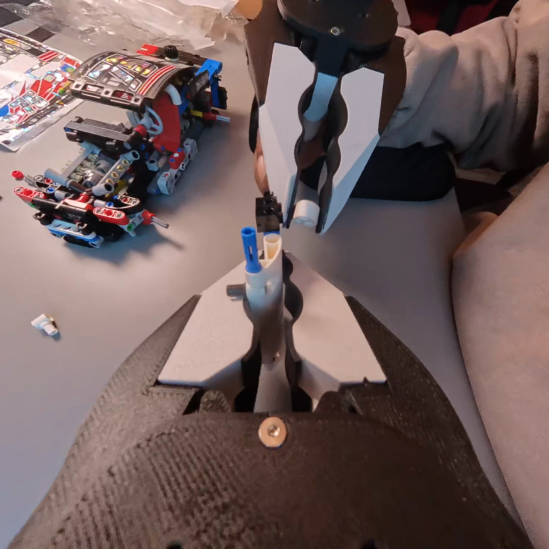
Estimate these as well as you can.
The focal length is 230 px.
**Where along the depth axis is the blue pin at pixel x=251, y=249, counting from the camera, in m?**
0.078 m

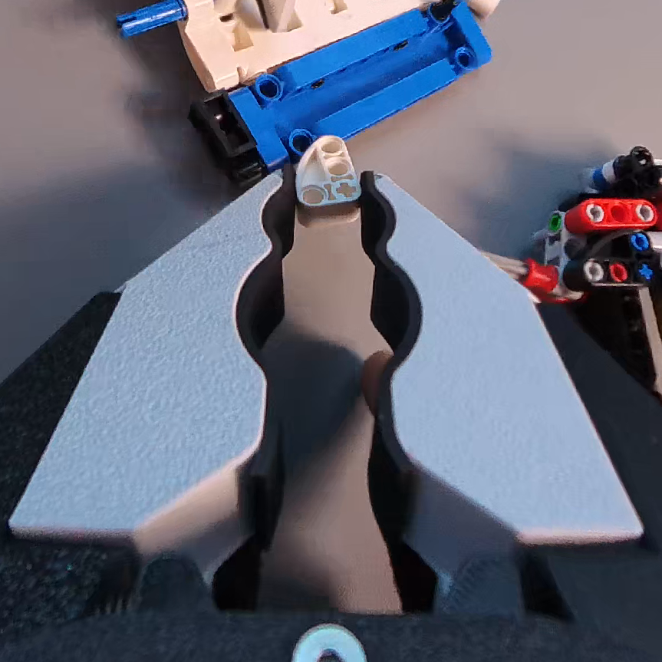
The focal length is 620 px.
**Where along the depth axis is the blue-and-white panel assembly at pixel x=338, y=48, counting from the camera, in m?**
0.157 m

